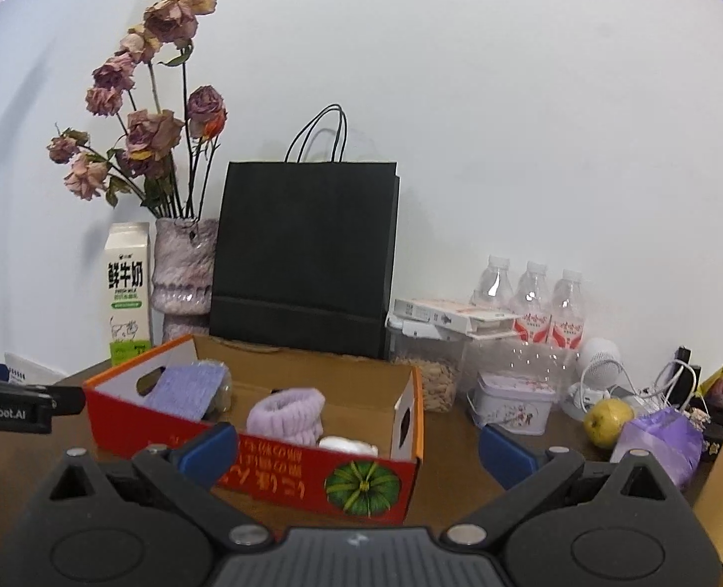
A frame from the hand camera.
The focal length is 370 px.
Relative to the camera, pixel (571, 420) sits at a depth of 48.5 centimeters.
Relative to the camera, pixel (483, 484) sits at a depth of 32.6 centimeters.
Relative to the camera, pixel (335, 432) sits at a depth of 41.3 centimeters.
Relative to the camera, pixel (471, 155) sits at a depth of 54.3 centimeters.
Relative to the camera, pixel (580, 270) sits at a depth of 53.2 centimeters.
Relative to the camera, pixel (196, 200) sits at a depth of 60.9 centimeters.
